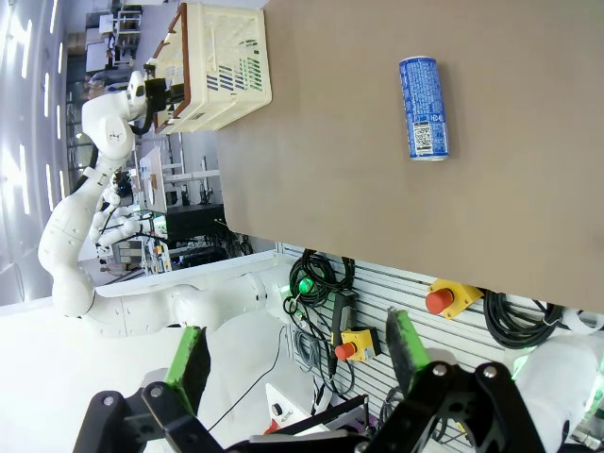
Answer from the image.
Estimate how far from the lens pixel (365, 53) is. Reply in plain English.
Seen from the camera, pixel (365, 53) lies at a depth of 19.7 inches.
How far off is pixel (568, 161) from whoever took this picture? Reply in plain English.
The scene depth at pixel (568, 161) is 11.3 inches.
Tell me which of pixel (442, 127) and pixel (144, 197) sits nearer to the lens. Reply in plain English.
In the depth comparison of pixel (442, 127) and pixel (144, 197), the closer one is pixel (442, 127).
